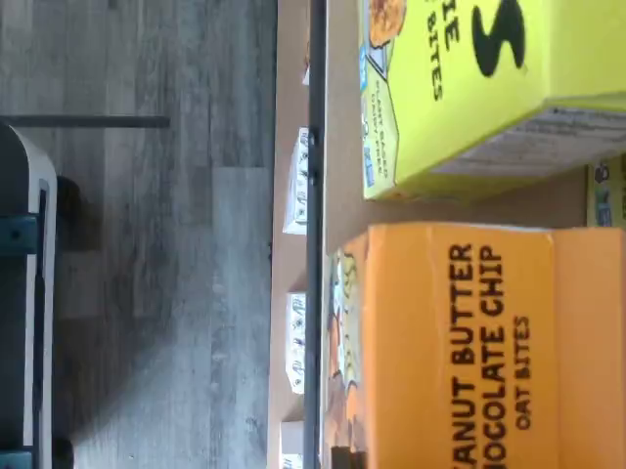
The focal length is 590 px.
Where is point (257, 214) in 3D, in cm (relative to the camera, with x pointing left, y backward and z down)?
(10.7, -99.1, -5.2)

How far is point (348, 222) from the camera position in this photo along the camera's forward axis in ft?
0.87

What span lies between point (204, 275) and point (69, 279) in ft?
0.69

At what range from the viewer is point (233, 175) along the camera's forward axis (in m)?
0.99

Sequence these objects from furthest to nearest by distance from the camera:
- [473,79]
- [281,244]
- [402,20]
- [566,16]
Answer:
[281,244], [402,20], [473,79], [566,16]

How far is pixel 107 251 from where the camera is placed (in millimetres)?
955

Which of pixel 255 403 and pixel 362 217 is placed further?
pixel 255 403

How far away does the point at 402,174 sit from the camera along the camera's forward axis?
213 mm

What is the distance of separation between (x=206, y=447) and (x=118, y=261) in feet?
1.09

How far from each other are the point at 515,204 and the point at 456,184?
7.1cm

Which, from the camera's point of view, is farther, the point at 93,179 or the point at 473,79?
the point at 93,179

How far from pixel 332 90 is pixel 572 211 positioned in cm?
12.8

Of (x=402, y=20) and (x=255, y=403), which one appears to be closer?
(x=402, y=20)

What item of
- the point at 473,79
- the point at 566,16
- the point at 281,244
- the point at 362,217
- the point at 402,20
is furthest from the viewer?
the point at 281,244

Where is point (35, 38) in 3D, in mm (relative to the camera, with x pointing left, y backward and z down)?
(468, -972, -339)

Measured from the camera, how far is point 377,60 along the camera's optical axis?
0.767 feet

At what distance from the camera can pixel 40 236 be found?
625mm

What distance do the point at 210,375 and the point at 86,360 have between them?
195 millimetres

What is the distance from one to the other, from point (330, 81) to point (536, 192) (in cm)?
11.0

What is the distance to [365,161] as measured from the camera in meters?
0.26

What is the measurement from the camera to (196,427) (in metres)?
0.95

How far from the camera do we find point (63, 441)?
853 millimetres

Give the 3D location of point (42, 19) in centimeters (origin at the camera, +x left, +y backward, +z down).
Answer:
(45.9, -97.6, -37.2)
